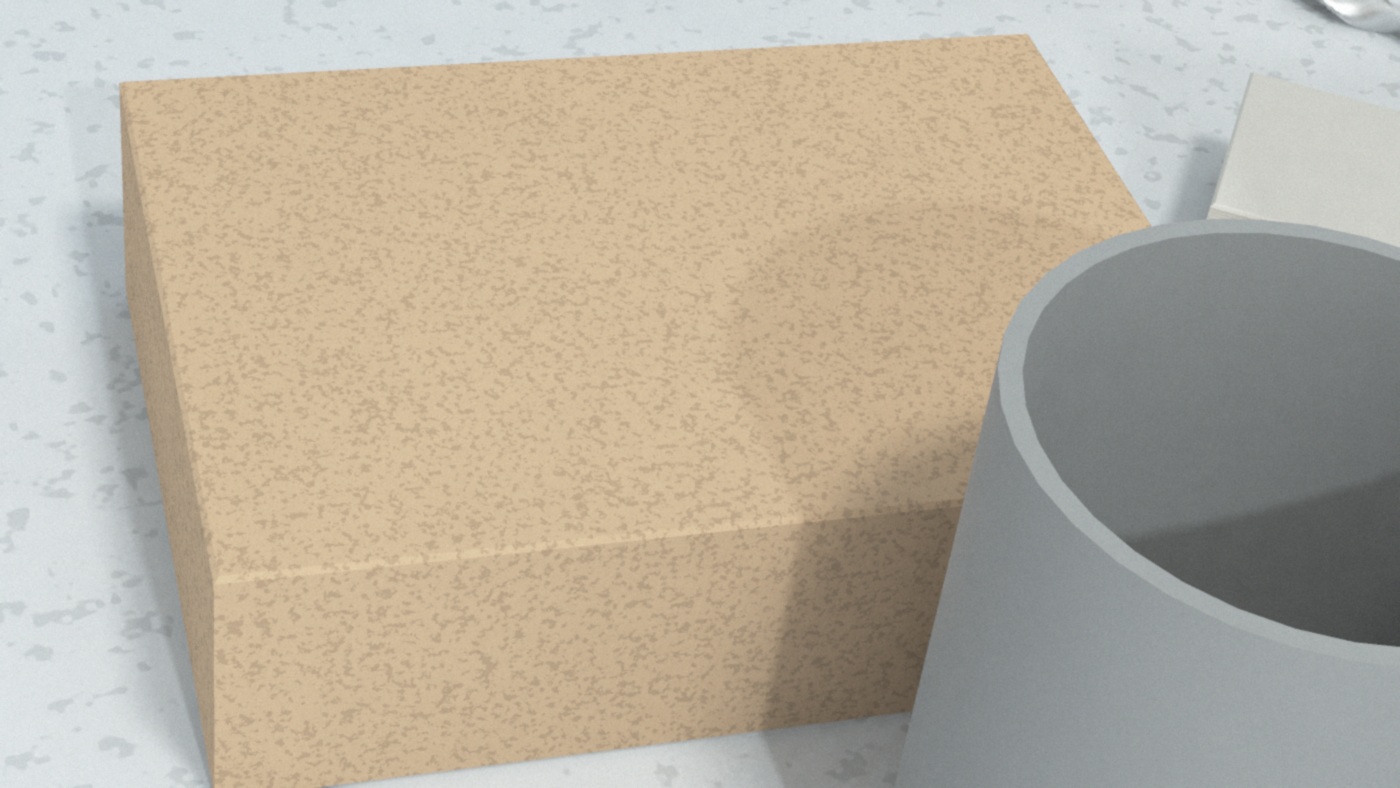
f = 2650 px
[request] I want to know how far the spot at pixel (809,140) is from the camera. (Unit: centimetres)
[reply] 45.7 cm
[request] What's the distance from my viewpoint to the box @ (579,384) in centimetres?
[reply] 40.0 cm
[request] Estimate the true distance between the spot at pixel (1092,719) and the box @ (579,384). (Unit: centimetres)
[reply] 11.8 cm
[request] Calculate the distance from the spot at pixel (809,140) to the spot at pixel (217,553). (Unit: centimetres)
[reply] 14.2 cm
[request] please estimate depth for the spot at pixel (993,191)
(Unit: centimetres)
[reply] 45.1 cm
